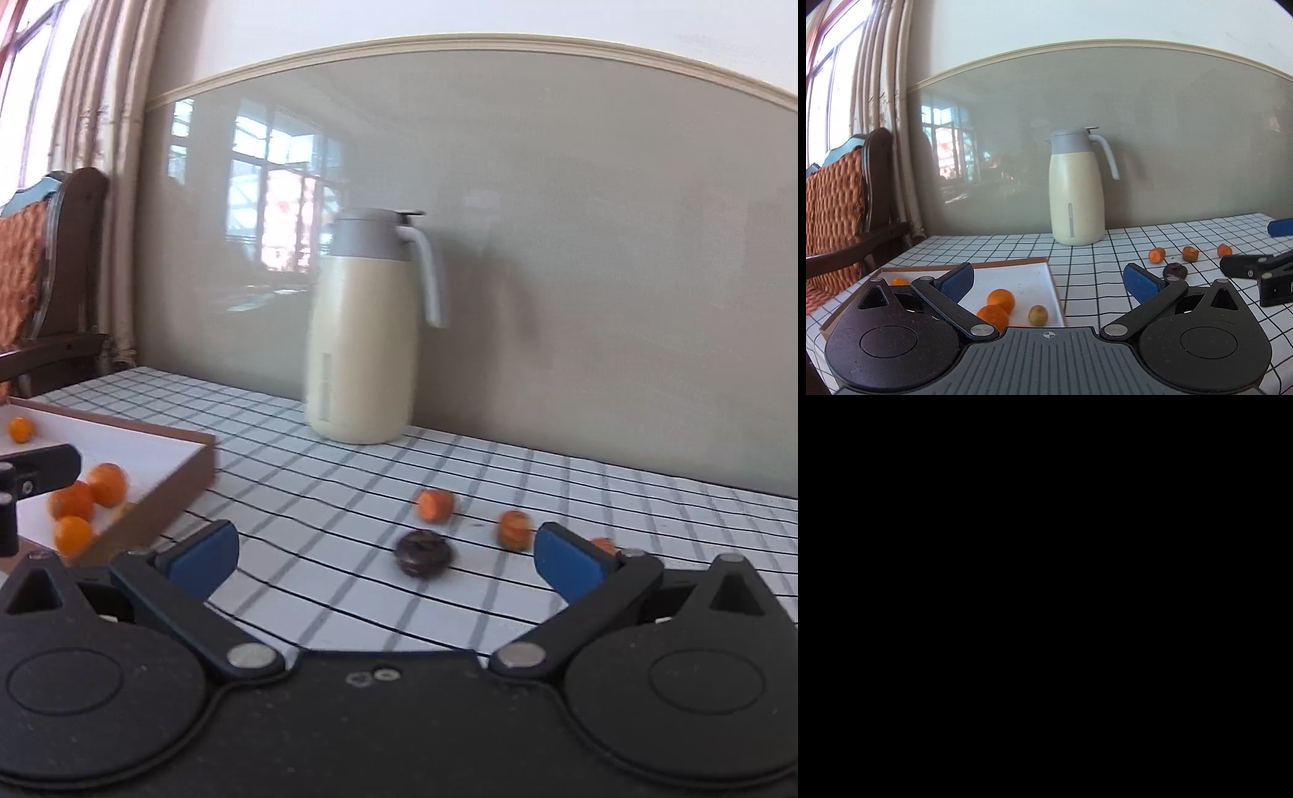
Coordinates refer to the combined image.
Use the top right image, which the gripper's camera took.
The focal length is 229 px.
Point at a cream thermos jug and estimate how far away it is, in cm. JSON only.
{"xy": [1077, 188], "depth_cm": 50.4}
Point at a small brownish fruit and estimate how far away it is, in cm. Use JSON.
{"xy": [1038, 314], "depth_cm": 26.0}
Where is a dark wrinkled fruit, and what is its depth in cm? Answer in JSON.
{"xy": [1175, 270], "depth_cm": 31.6}
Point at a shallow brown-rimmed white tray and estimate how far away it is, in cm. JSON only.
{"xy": [1019, 278], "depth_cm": 37.7}
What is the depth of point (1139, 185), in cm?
61.7
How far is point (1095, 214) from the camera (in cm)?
52.3
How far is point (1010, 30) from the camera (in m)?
0.579
